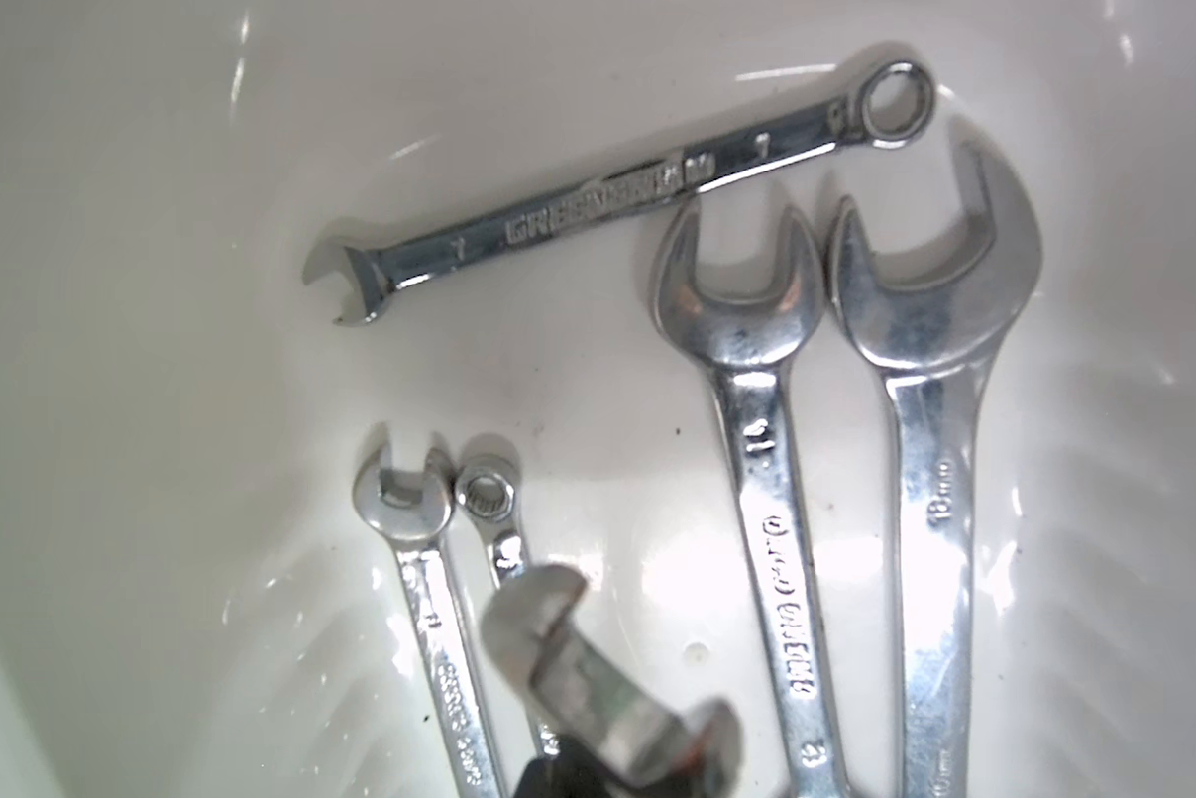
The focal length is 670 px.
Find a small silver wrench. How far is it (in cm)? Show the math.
Location: (832, 124)
Endpoints: (350, 279), (936, 90)
Apparent span = sqrt((936 - 350)^2 + (279 - 90)^2) = 616 px
Physical span: about 10.5 cm
Distance = focal length * physical span / apparent span = 670 * 10.5 / 616 = 11.4 cm
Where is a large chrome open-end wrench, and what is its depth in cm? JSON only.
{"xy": [739, 338], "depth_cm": 12.3}
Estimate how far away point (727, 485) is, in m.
0.133
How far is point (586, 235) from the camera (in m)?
0.119
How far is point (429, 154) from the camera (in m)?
0.116
